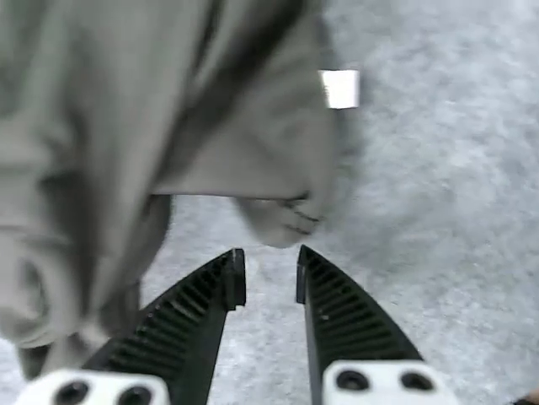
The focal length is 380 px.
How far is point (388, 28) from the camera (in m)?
0.157
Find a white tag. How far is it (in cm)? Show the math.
Location: (339, 89)
Endpoints: (339, 68), (342, 109)
Size in pixels = √((342 − 339)² + (109 − 68)²) = 41 px
Real size ≈ 1.7 cm
Distance = focal length × real size ÷ size in pixels = 380 × 1.7 ÷ 41 = 15.8 cm
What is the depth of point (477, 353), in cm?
18.3
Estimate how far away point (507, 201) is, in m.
0.168
